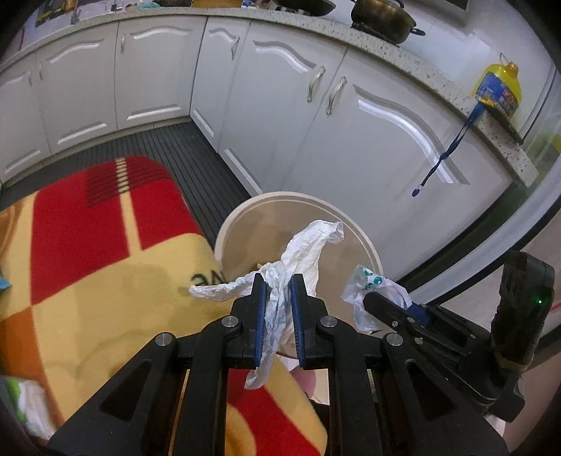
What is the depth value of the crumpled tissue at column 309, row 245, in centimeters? 14.8
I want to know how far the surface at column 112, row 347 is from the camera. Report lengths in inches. 4.2
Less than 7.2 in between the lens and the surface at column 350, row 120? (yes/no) no
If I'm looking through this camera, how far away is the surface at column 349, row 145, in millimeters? 465
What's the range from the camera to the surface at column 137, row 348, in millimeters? 117
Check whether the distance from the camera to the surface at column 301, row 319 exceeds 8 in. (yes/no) no
